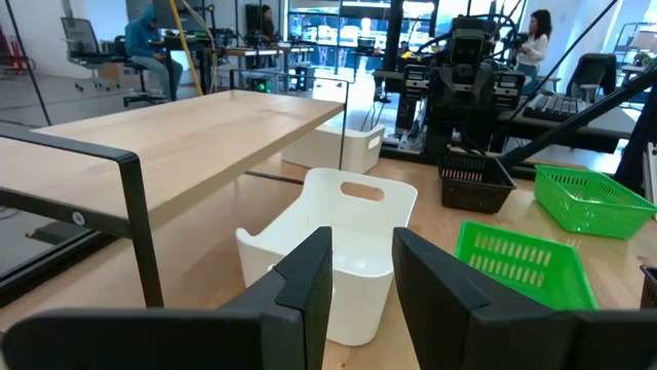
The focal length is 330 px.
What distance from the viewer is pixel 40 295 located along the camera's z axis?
30.9 cm

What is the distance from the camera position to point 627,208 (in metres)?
0.469

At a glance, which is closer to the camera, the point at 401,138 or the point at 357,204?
the point at 357,204

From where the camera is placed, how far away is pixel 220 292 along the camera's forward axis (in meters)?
0.331

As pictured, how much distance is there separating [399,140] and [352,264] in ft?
1.707

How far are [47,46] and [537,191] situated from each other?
5809 millimetres

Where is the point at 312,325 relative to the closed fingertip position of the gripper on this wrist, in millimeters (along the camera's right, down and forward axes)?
(-14, 10, -38)

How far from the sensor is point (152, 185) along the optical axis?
0.660 ft

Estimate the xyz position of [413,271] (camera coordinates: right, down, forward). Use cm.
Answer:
(2.1, 2.1, 8.4)

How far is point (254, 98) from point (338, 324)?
34.4 centimetres

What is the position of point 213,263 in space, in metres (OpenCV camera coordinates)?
(-0.132, 0.084, 0.371)

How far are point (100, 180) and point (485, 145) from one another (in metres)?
1.061

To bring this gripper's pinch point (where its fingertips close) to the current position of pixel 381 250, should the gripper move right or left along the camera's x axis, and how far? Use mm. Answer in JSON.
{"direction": "right", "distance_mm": 53}

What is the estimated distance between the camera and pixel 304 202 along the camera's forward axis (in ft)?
1.318

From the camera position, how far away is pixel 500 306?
0.190 feet

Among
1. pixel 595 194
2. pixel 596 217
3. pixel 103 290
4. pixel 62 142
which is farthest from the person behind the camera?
pixel 595 194

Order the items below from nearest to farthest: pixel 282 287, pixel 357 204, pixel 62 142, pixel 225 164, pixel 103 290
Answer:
pixel 282 287 → pixel 62 142 → pixel 225 164 → pixel 103 290 → pixel 357 204

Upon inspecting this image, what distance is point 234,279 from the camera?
350 millimetres

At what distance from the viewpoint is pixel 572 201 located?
0.487 metres

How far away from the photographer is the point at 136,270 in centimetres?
35.1

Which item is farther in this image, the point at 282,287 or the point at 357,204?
the point at 357,204

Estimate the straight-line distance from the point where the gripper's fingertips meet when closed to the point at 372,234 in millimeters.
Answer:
338

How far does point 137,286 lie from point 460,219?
433 mm

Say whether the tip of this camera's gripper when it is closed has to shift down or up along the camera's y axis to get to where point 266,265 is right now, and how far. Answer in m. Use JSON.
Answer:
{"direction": "down", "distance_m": 0.044}

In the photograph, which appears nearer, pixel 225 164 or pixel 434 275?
pixel 434 275

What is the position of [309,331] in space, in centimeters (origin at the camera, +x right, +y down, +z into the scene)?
(-0.4, 2.9, 6.8)

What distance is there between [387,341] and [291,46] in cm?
378.9
